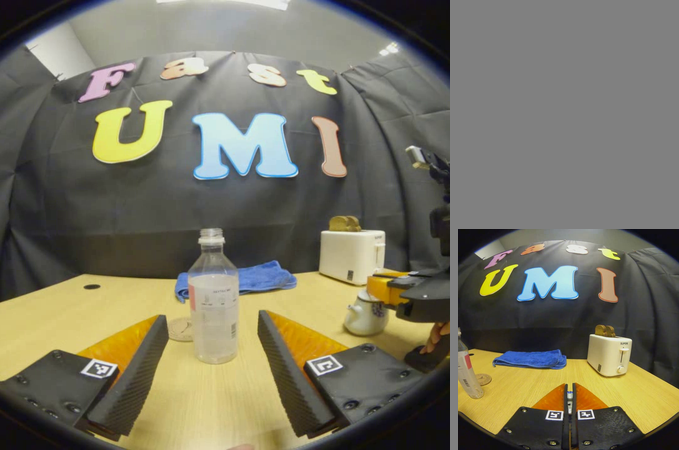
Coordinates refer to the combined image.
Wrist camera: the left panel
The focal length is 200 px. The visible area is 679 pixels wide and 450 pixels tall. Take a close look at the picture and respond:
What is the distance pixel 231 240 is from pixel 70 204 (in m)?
0.678

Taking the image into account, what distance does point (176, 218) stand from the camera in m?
0.671

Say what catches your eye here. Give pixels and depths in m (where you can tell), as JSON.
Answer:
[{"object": "teapot", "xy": [364, 314], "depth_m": 0.228}, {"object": "coaster", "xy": [181, 328], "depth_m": 0.319}, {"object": "table", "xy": [43, 318]}]

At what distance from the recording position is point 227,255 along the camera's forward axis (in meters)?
0.681

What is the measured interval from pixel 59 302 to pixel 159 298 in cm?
30.1

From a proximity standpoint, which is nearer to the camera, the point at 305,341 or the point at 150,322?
the point at 305,341

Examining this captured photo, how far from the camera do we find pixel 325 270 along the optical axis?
62.0 cm

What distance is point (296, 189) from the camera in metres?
0.701

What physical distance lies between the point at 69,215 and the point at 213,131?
0.700 metres

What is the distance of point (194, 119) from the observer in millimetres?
686

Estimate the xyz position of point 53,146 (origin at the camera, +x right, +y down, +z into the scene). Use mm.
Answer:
(-833, -459, 637)

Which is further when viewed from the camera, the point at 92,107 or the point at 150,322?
the point at 92,107

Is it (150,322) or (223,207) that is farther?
(223,207)

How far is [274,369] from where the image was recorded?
8.4 cm

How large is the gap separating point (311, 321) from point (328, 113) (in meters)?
0.974

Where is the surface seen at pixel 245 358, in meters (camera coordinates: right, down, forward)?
(0.035, 0.221, 0.230)

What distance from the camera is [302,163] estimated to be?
27.78 inches

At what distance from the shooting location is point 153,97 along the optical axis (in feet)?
2.229
